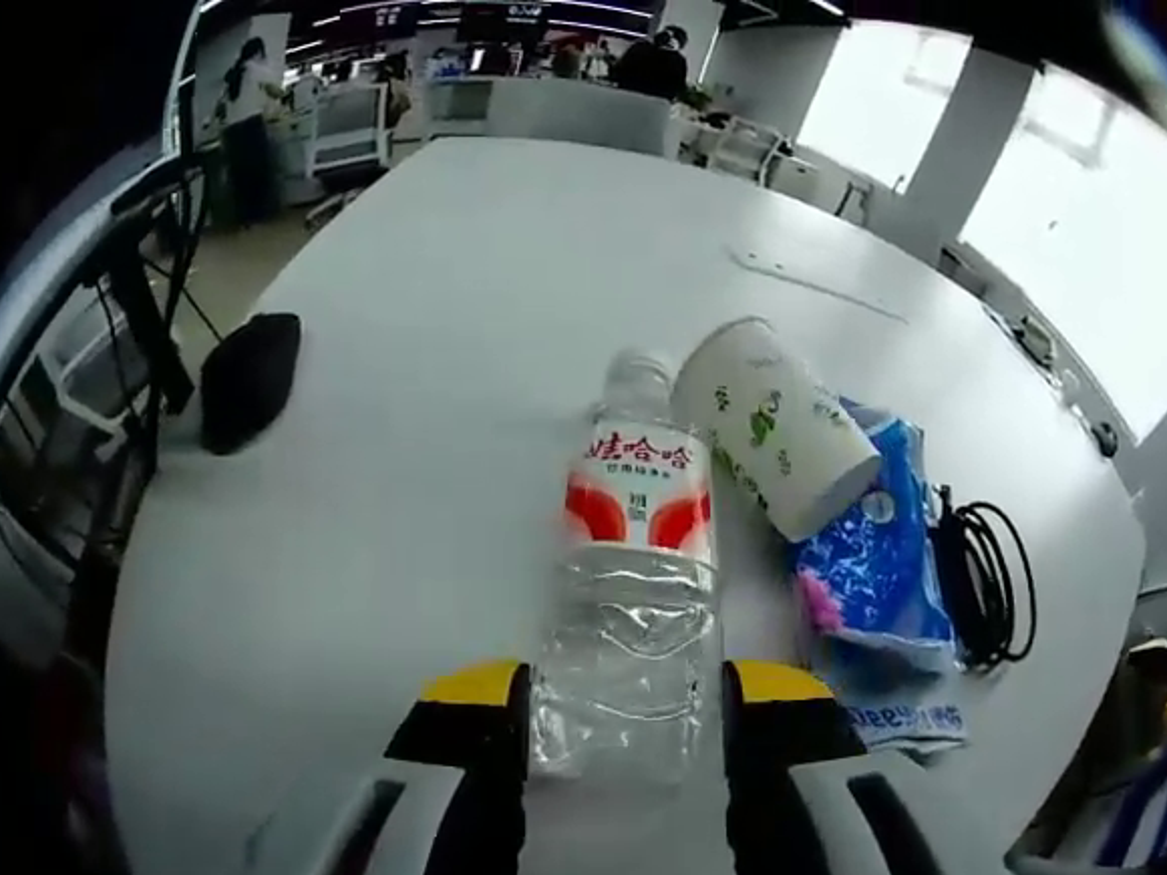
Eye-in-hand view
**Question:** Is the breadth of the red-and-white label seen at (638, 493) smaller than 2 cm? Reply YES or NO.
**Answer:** NO

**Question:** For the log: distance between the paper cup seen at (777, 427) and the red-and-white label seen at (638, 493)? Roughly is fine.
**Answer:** 7 cm

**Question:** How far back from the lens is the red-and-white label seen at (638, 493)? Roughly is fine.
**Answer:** 12 cm

